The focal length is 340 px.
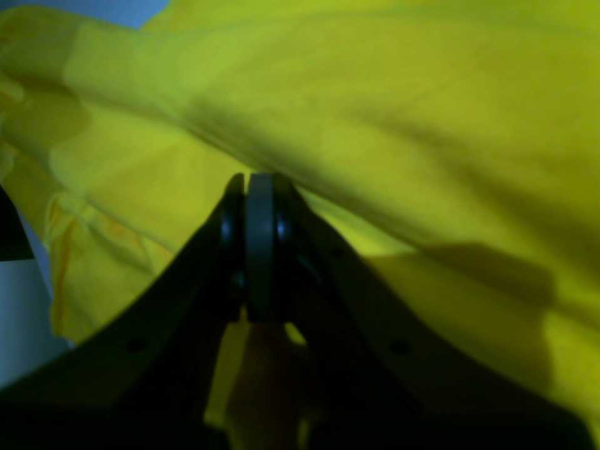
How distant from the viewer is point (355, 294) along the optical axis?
0.231ft

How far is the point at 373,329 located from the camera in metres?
0.062

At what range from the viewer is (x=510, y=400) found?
0.051 metres

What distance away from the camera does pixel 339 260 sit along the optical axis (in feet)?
0.263

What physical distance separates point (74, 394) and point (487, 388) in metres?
0.059

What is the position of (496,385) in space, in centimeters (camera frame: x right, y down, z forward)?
(2.9, 2.4, 5.4)

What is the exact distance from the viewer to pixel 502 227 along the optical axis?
9.9cm

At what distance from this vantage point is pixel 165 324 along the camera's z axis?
6.0cm

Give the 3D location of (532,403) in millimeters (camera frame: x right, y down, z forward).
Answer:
(33, 25, 51)

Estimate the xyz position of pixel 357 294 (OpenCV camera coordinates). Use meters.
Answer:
(0.011, 0.014, 0.070)

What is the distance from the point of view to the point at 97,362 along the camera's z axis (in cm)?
5.0

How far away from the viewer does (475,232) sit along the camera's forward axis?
0.099 m

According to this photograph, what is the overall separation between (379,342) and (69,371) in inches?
1.94

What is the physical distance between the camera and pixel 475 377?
5.5 centimetres

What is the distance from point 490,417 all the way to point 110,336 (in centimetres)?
5.9
